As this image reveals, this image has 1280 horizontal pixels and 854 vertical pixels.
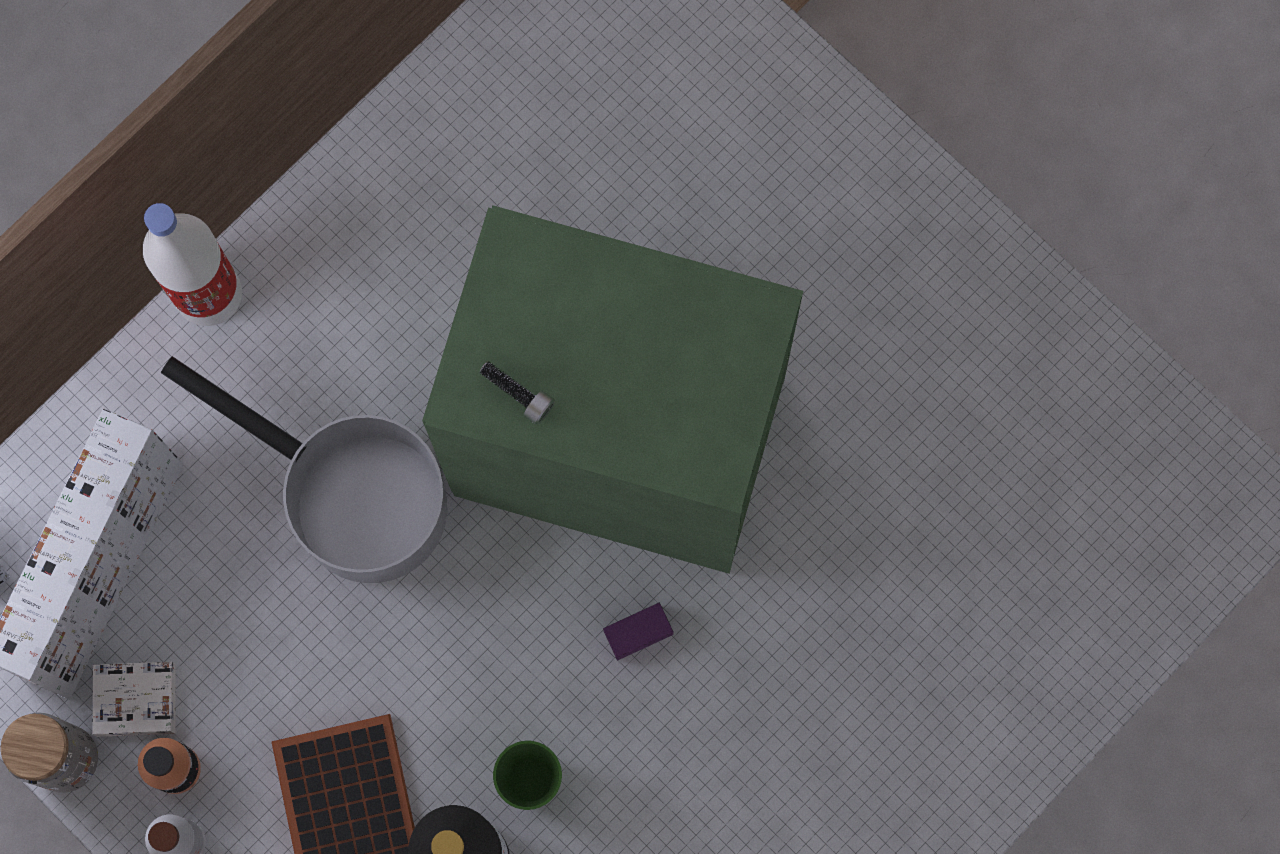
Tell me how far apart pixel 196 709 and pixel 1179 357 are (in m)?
1.445

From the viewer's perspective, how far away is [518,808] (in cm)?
280.2

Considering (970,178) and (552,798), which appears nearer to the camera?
(552,798)

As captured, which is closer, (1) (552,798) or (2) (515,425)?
(2) (515,425)

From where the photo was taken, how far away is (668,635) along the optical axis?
290.0 centimetres

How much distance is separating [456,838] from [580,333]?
0.497 m

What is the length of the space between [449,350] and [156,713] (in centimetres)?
58.1

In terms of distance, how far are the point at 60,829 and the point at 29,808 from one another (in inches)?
1.95

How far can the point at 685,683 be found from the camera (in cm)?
290.5

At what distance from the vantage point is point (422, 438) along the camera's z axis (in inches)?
116.58

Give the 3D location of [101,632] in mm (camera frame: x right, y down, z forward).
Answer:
(-584, 223, 2915)

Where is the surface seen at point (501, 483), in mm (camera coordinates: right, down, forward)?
(-143, 58, 2777)

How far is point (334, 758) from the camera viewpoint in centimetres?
287.4

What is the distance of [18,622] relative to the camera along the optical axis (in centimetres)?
273.2

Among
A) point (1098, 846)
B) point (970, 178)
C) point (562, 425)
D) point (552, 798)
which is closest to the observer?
point (562, 425)

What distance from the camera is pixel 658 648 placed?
291.3cm

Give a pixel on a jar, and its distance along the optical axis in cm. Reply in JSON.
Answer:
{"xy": [49, 752], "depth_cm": 274.0}

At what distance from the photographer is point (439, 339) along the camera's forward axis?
9.790 ft
